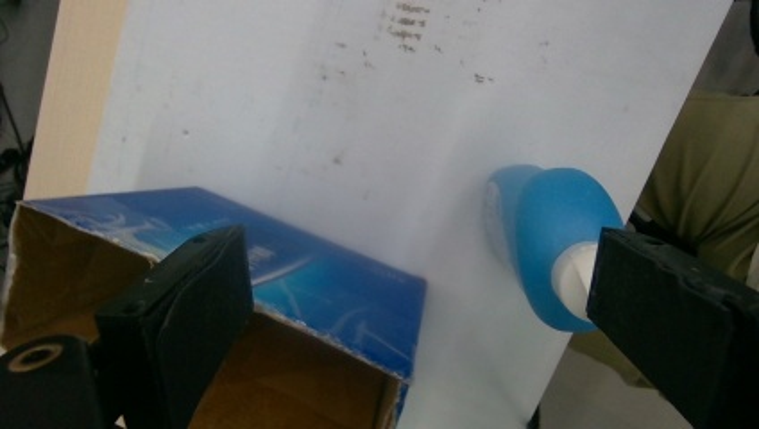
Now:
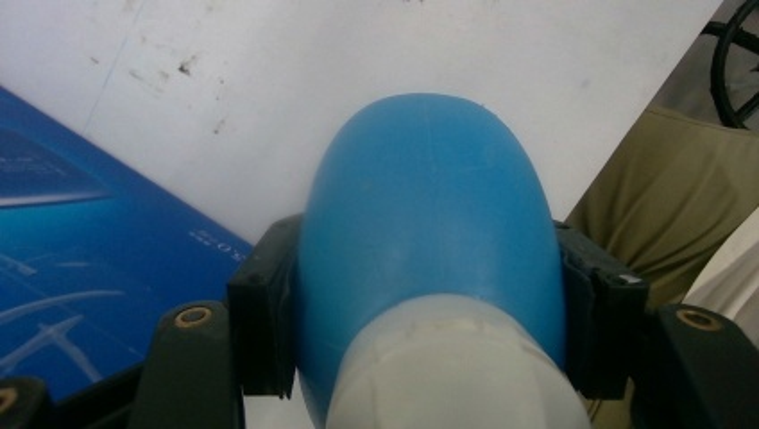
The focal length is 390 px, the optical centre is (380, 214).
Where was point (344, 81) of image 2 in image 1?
[448, 145]
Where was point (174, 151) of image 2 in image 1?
[339, 216]
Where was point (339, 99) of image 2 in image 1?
[446, 157]
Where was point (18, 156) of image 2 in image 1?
[270, 240]
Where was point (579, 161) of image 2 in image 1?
[635, 163]
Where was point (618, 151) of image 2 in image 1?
[670, 138]
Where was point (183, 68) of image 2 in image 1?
[336, 161]
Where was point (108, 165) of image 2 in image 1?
[302, 235]
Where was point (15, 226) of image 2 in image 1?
[304, 280]
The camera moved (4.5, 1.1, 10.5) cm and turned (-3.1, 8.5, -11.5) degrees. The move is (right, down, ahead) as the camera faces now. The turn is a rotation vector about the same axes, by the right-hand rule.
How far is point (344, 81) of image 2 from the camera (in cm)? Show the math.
Same point in image 1: (448, 145)
Lens distortion: small
With the camera's turn undone = (448, 145) rotated by (3.1, -8.5, 11.5) degrees = (405, 134)
Shift in x = 405 - 344 = 61 px
Pixels from centre = 405 - 380 = 25 px
Depth = (focal length * move right - pixels from centre * move ahead) / shift = (390 * 4.5 - 25 * 10.5) / 61 = (1755 - 262.5) / 61 = 1492.5 / 61 = 24.5 cm
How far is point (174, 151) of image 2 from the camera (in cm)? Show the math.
Same point in image 1: (339, 216)
Lens distortion: small
With the camera's turn undone = (339, 216) rotated by (3.1, -8.5, 11.5) degrees = (282, 180)
Shift in x = 282 - 174 = 108 px
Pixels from centre = 282 - 380 = -98 px
Depth = (focal length * move right - pixels from centre * move ahead) / shift = (390 * 4.5 - (-98) * 10.5) / 108 = (1755 - (-1029)) / 108 = 2784 / 108 = 25.8 cm
